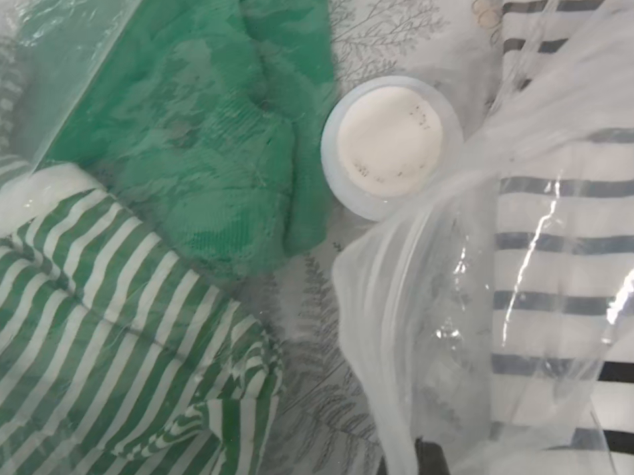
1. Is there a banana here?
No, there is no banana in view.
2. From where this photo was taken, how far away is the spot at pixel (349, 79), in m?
0.189 meters
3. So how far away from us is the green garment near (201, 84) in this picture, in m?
0.204 meters
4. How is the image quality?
Slightly blurry, with glare on the plastic
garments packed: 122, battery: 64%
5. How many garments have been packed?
122 garments have been packed.
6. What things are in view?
Green and striped fabrics, clear plastic bags, a round white object
